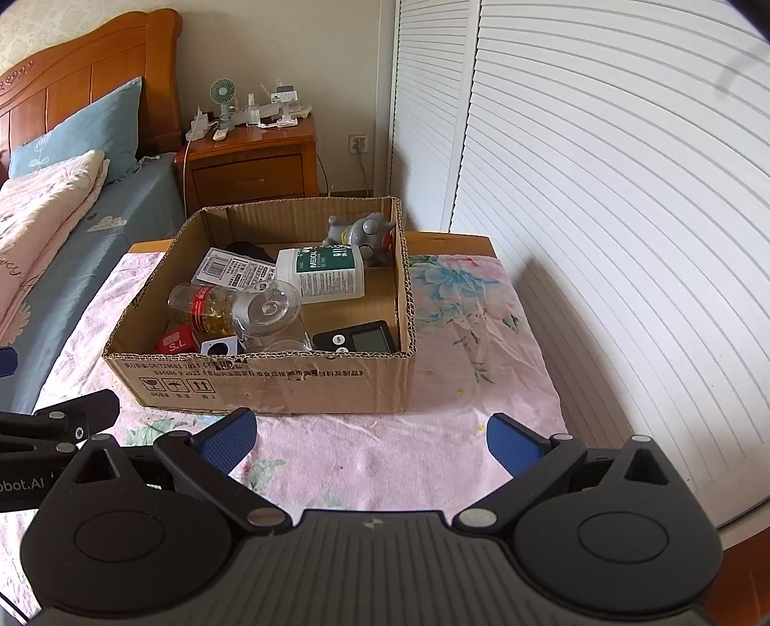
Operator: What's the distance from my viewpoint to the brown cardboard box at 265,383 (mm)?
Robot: That's 253 millimetres.
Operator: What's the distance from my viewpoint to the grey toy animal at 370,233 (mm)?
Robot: That's 375 millimetres.
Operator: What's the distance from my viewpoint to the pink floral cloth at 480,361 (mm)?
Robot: That's 332 millimetres.
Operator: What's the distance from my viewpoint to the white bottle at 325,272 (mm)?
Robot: That's 323 millimetres.
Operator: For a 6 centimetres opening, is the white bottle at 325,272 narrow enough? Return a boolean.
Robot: False
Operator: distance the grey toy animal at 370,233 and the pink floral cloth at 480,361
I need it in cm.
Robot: They're about 17.5 centimetres apart.
